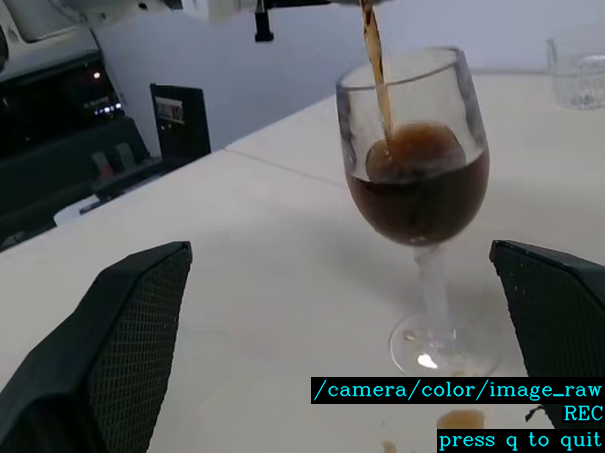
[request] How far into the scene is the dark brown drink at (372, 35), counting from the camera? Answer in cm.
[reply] The depth is 21.2cm.
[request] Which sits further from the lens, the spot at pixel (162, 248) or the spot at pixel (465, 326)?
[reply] The spot at pixel (465, 326), I'd say.
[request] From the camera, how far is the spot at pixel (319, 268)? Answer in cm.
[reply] Around 38.2cm.
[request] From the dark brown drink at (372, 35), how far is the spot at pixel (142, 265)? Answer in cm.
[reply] About 17.6cm.
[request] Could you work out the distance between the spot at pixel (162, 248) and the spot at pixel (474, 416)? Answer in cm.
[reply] I get 20.9cm.
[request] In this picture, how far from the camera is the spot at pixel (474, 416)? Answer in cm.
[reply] Its depth is about 23.8cm.
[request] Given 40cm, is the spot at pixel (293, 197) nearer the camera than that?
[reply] No
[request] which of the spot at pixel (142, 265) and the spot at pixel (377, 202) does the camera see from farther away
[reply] I think the spot at pixel (377, 202).
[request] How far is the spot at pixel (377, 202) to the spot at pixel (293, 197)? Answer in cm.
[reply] They're about 30.7cm apart.
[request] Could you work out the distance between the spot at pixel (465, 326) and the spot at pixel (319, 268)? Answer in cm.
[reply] Around 13.1cm.
